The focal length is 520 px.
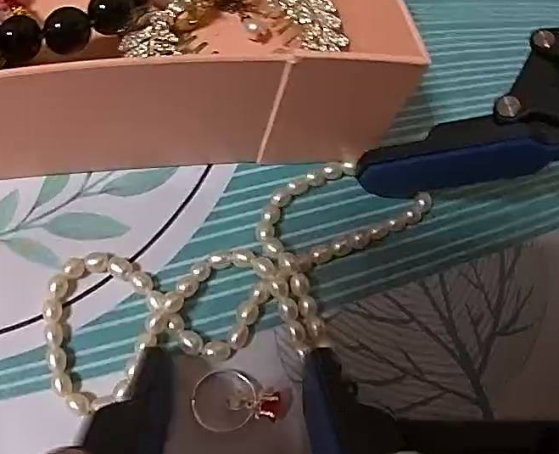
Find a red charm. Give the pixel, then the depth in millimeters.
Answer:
(233,398), 127 millimeters

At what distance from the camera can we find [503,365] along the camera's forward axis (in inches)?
5.75

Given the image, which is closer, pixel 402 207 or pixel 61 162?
pixel 61 162

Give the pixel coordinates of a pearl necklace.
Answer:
(216, 296)

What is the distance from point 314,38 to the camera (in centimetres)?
15.9

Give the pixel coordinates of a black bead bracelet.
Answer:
(97, 16)

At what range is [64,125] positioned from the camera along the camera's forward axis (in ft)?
0.402

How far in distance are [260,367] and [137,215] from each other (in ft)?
0.177

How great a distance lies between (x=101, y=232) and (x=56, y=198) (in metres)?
0.018

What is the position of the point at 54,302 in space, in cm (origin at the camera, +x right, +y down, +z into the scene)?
(-5.8, 2.0, 12.6)

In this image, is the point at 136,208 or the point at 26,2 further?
the point at 26,2

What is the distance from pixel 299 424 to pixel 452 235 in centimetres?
7.6

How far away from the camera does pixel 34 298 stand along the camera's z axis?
0.418ft

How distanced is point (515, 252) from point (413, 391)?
61 millimetres

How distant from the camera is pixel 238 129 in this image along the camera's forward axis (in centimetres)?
13.9

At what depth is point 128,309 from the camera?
0.432ft

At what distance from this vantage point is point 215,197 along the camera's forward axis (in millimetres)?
150

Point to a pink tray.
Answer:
[97,118]

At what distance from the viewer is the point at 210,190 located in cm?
15.0

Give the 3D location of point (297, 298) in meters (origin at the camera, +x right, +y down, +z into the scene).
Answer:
(0.005, 0.019, 0.139)

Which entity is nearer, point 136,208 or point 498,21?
point 136,208
